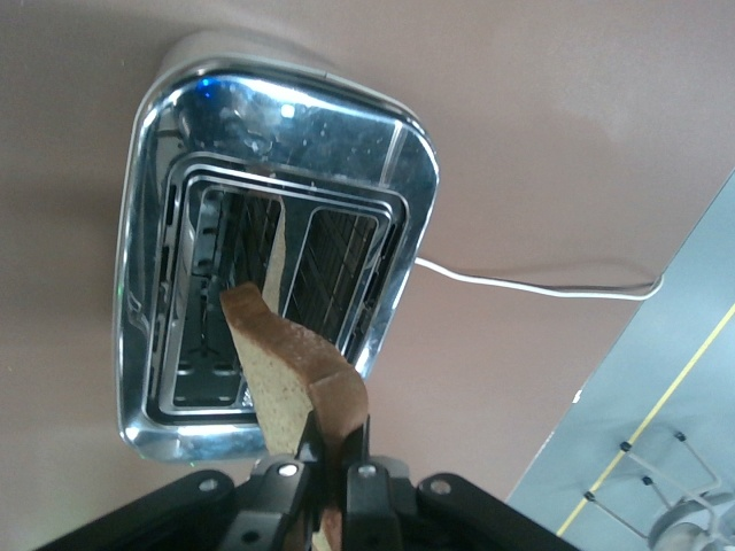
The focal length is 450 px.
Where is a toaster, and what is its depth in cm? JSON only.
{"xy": [279, 175], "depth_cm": 20.5}
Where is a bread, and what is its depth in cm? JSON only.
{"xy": [296, 373], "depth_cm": 15.4}
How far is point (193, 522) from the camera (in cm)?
10.0
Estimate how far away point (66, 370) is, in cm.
42.6
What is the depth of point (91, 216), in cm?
36.1
